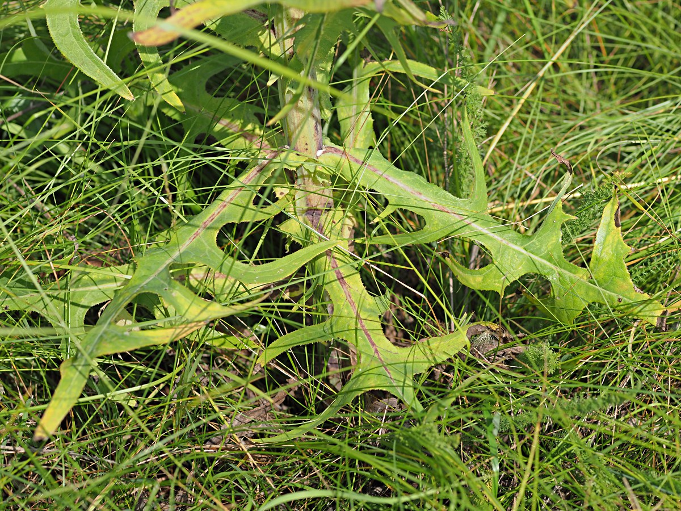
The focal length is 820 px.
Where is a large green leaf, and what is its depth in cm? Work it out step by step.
Pixel: (501, 235)
Edge pixels: (319, 156), (663, 309)
Size in pixels = sqrt((663 - 319)^2 + (309 - 156)^2) = 376 px
True size ≈ 22.6 cm
Distance from the camera = focal length * true size / size in pixels = 820 * 22.6 / 376 = 49.3 cm
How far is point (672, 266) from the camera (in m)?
0.530
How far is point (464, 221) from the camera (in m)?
0.496
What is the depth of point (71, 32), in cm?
47.7
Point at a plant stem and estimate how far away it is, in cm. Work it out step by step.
Pixel: (301, 120)
Edge pixels: (286, 8), (319, 231)
Size in pixels = sqrt((319 - 286)^2 + (231 - 8)^2) = 225 px
True size ≈ 13.2 cm
Distance from the camera = focal length * true size / size in pixels = 820 * 13.2 / 225 = 48.1 cm
